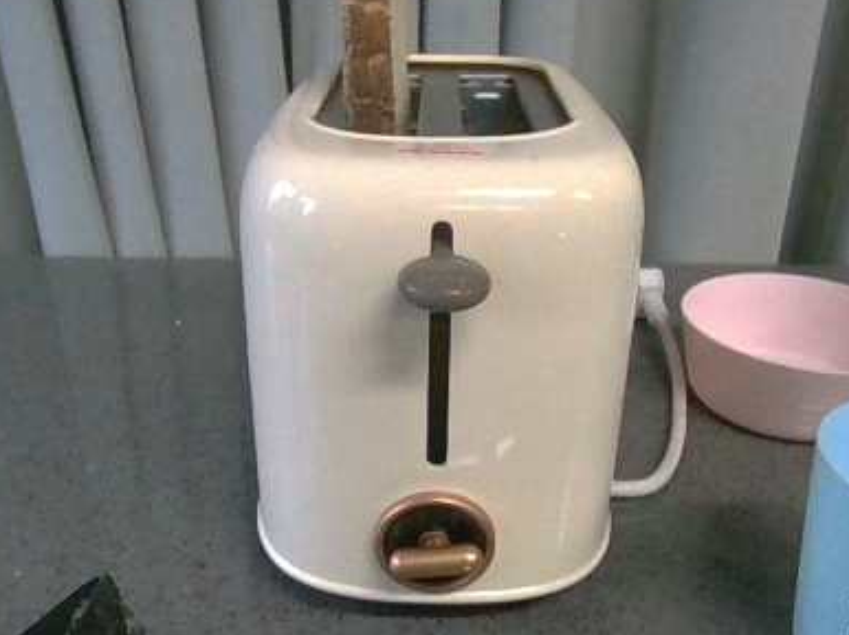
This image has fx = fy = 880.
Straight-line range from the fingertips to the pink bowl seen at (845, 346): 43.8 centimetres.
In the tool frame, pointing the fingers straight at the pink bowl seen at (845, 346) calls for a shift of 23.3 centimetres to the right and 13.9 centimetres down.
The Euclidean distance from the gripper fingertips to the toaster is 14.3 centimetres.
